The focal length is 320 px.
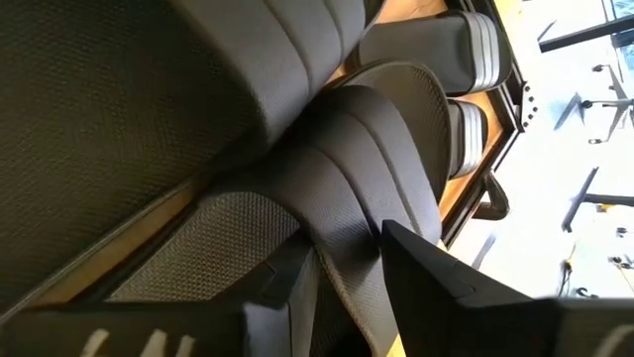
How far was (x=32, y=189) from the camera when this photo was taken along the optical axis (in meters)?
0.09

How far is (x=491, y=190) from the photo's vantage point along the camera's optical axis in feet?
1.57

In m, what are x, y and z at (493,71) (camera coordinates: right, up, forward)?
(0.221, 0.139, 0.411)

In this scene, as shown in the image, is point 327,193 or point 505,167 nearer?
point 327,193

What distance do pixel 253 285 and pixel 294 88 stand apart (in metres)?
0.06

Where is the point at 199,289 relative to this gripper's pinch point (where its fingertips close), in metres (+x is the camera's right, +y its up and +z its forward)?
(-0.053, -0.020, 0.002)

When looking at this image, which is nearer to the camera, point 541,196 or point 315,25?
point 315,25

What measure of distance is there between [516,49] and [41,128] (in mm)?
625

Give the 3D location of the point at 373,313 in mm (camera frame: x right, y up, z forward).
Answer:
(17, -45, 108)

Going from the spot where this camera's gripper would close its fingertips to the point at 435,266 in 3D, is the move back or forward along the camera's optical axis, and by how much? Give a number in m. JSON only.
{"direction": "back", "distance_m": 0.037}

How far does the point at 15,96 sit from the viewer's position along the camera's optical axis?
0.270ft

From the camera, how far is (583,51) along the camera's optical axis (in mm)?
2668

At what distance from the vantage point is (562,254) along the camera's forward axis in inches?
101.04

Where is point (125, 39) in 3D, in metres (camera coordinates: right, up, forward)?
(-0.053, 0.037, 0.085)

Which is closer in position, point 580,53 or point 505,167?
point 505,167

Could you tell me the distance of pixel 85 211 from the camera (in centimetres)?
9.3

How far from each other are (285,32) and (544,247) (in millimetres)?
2930

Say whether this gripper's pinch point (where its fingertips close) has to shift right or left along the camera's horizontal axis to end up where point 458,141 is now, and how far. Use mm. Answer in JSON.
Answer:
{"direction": "right", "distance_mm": 158}

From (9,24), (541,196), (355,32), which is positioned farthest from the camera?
(541,196)

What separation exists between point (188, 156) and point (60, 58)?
0.04 metres

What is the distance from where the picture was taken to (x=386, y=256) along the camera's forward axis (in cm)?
9.8

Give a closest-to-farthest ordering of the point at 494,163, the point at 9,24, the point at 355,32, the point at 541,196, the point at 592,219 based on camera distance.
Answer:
1. the point at 9,24
2. the point at 355,32
3. the point at 494,163
4. the point at 541,196
5. the point at 592,219

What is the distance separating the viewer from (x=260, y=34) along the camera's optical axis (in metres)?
0.09

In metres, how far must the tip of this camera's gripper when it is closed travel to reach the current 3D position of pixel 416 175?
0.04

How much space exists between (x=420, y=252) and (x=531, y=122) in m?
0.57

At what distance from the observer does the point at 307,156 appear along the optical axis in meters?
0.10

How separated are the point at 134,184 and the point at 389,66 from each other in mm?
116
